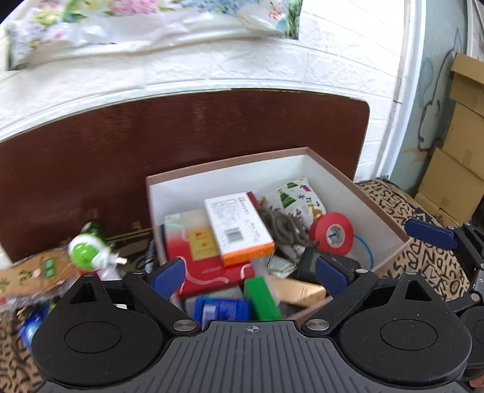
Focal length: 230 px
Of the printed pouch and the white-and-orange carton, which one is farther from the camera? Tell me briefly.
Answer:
I think the printed pouch.
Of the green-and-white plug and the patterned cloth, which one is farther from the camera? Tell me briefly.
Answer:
I think the patterned cloth.
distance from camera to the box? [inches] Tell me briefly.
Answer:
Its depth is about 13.4 inches.
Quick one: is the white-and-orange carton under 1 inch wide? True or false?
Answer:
false
